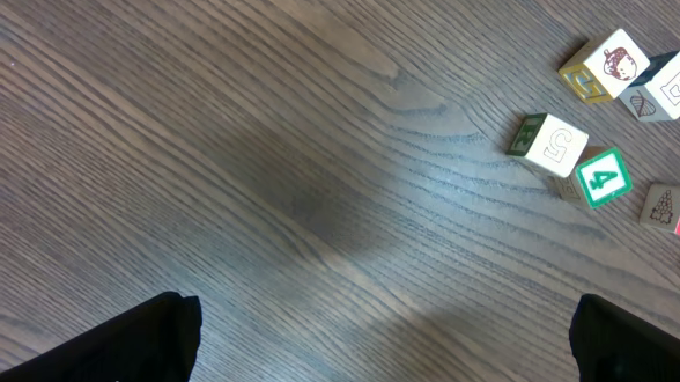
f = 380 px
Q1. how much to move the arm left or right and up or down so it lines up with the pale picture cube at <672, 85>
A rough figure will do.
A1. right by 183 mm, up by 26 mm

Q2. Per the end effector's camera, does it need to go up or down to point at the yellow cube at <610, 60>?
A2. up

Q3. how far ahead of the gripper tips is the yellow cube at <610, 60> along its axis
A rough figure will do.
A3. 161 mm

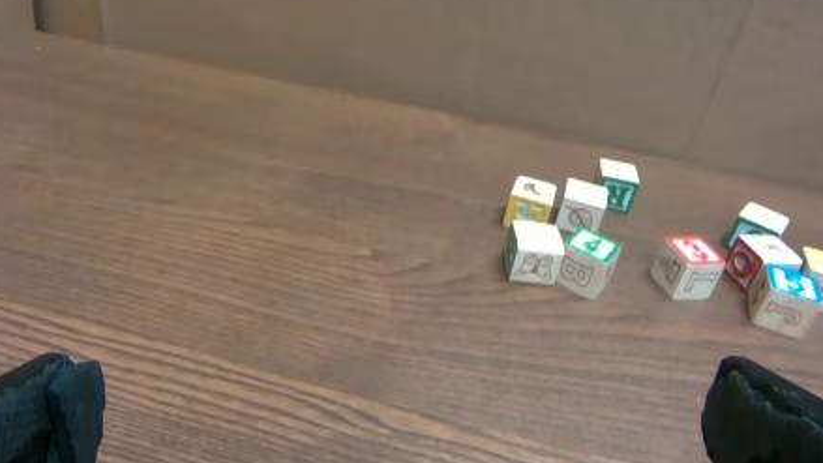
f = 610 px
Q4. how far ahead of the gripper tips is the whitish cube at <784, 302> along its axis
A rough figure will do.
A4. 234 mm

